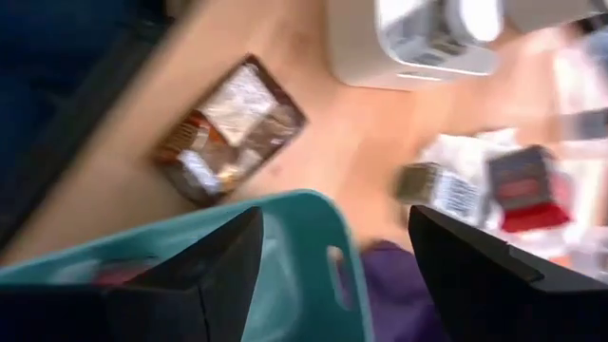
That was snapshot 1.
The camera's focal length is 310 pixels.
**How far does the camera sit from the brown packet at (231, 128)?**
9.3 inches

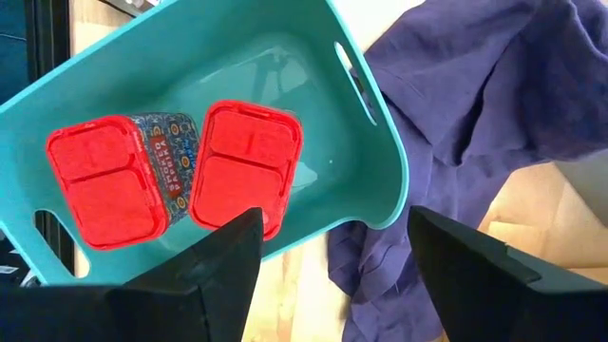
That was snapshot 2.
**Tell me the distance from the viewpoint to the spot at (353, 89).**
6.8 inches

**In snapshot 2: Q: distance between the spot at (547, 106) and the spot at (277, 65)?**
6.3 inches

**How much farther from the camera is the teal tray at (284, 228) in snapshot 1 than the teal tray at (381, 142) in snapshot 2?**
3.6 inches

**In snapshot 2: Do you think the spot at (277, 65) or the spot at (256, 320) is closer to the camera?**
the spot at (277, 65)

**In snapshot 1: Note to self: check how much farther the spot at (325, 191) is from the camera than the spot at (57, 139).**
3.5 inches

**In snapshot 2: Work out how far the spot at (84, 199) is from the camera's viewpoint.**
6.2 inches

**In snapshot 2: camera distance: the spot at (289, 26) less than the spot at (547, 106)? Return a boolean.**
false

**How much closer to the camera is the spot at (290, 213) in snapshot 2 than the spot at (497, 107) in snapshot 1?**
7.2 inches

